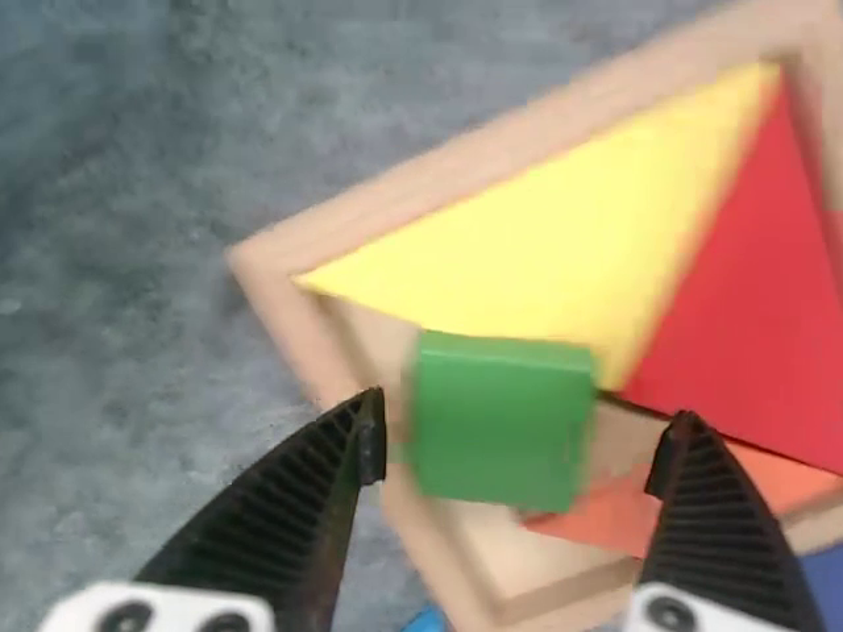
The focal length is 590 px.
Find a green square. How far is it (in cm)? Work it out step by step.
Position in the image: (501, 419)
Edges: (409, 411), (587, 431)
Apparent size = √((587 − 409)² + (431 − 411)²) = 179 px
Real size ≈ 3.6 cm
Depth = focal length × real size ÷ apparent size = 590 × 3.6 ÷ 179 = 11.9 cm
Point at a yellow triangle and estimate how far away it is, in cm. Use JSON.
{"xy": [567, 265], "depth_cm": 11.8}
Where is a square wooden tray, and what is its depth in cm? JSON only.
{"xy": [435, 171], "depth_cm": 11.2}
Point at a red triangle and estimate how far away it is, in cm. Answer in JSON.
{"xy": [751, 303], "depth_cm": 12.2}
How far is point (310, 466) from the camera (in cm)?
10.2
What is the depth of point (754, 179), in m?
0.113
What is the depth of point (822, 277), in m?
0.120
